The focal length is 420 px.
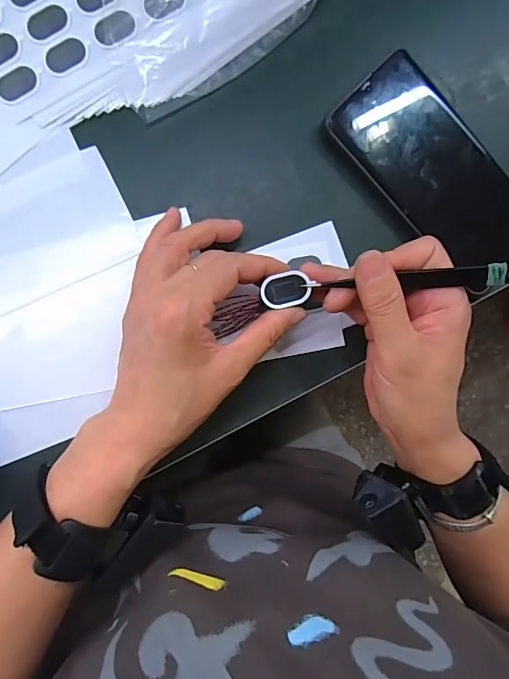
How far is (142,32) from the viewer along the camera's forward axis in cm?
26.9

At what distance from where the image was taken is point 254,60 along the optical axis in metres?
0.291

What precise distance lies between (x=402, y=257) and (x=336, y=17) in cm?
18.1

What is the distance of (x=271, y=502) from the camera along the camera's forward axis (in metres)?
0.352

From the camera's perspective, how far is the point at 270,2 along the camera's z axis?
275 millimetres

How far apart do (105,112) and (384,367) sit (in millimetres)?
238

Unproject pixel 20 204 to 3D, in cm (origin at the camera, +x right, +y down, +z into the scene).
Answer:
(-15.0, -8.6, 27.5)

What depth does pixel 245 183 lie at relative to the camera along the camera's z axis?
0.948ft

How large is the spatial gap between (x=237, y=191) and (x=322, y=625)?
266 mm

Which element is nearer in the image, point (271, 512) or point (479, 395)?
point (271, 512)

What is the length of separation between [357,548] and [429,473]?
0.232 ft

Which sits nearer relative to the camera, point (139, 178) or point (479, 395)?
point (139, 178)

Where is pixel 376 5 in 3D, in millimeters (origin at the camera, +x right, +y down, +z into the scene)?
(84, -227, 299)

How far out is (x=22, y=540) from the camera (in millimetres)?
217

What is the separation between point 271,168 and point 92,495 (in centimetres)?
23.2

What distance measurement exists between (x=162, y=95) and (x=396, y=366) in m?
0.224

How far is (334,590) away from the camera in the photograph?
24.0 centimetres

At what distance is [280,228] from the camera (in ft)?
0.969

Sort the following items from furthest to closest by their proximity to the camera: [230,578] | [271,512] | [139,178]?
1. [271,512]
2. [139,178]
3. [230,578]

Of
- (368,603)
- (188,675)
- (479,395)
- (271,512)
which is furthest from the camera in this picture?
(479,395)

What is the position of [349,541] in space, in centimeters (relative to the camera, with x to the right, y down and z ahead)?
(6.6, 13.9, 28.4)

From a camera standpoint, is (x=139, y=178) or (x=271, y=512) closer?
(x=139, y=178)

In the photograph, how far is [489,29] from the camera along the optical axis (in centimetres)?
30.9
